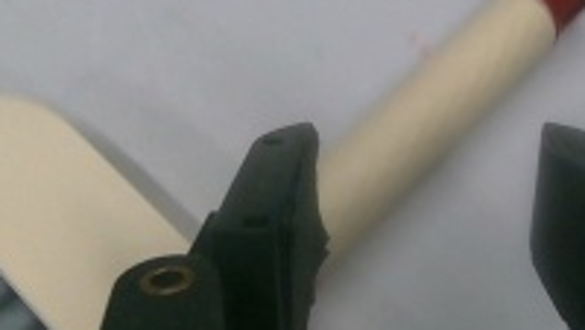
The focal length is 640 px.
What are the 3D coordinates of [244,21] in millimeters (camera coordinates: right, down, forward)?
(-14, -43, 194)

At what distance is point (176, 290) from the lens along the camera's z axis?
0.233 feet

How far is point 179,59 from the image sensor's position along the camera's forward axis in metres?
0.187

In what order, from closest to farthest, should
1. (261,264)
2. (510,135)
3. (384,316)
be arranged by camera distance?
1. (261,264)
2. (384,316)
3. (510,135)

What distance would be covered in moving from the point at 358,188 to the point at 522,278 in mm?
48

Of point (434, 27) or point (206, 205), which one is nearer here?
point (206, 205)

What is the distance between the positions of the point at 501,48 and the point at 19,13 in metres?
0.140

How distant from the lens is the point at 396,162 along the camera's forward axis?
168 mm

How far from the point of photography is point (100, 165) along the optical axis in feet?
0.520

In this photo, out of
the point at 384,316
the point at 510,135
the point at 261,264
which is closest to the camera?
the point at 261,264

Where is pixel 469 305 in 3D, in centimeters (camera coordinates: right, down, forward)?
(4.4, 3.5, 15.3)

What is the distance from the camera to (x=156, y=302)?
0.227ft

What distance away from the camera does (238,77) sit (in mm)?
185

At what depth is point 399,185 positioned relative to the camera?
16.6 cm

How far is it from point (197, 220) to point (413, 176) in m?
0.057

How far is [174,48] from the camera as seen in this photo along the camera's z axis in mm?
189

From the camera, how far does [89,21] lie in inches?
7.60

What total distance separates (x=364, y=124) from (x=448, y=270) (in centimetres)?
4.6

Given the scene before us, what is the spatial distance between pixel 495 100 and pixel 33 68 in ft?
0.426

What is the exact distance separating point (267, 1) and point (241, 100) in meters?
0.038

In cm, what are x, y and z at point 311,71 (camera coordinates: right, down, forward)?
(0.6, -2.7, 18.6)

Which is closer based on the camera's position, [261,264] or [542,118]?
[261,264]

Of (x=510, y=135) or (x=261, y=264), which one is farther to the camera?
(x=510, y=135)
